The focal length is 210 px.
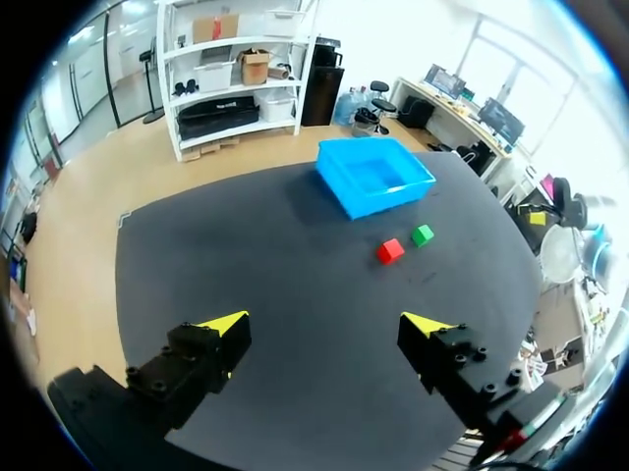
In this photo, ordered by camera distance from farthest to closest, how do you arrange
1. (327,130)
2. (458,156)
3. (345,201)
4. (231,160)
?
(327,130), (231,160), (458,156), (345,201)

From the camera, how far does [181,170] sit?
4.319 feet

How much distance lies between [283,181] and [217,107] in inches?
62.11

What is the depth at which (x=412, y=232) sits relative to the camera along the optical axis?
1.310 ft

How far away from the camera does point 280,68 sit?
1.285m

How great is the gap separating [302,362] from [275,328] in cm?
5.8

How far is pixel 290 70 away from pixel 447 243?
188.6 centimetres

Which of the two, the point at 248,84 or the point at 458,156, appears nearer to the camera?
the point at 458,156

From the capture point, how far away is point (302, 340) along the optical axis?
0.819ft

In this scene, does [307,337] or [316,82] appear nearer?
[307,337]

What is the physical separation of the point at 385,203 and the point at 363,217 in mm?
53

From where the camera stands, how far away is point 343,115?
1.974m

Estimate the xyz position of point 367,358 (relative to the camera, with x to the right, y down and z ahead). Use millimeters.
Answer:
(60, 165, 250)

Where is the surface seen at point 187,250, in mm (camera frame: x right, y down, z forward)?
(-217, 17, 277)

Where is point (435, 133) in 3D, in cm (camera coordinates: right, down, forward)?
(168.8, -160.4, 249.1)

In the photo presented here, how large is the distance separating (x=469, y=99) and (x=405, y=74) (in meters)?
0.985

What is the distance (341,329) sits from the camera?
26.8 centimetres

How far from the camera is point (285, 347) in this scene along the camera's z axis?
24.1 cm

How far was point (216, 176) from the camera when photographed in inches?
52.97

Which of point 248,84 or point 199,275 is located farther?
point 248,84

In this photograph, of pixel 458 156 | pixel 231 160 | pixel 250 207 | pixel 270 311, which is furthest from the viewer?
pixel 231 160

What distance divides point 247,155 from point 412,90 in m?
2.421

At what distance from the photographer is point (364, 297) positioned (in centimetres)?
30.2
